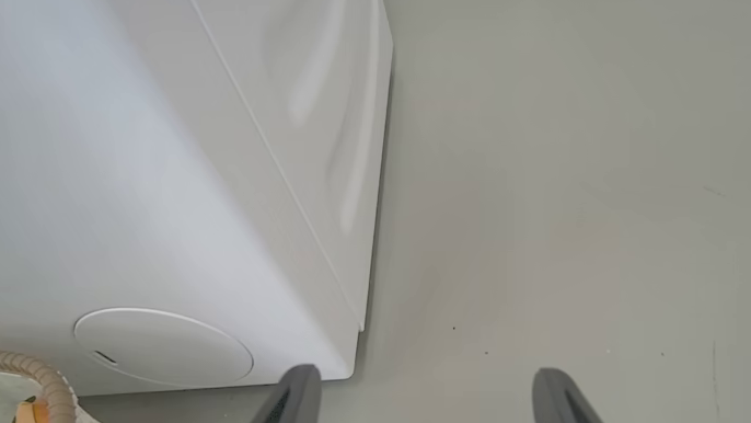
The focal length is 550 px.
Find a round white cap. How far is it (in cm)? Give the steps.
Location: (164, 345)
Endpoints: (75, 326), (251, 370)
Size in pixels = √((251 - 75)² + (370 - 326)²) = 181 px
True size ≈ 10.7 cm
Distance = focal length × true size / size in pixels = 550 × 10.7 / 181 = 32.5 cm
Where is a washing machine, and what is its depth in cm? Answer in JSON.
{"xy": [36, 121], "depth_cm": 19.7}
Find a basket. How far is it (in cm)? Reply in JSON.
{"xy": [59, 416], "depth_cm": 26.3}
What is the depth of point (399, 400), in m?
0.375
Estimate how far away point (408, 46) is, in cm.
62.2
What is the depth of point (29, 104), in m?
0.190
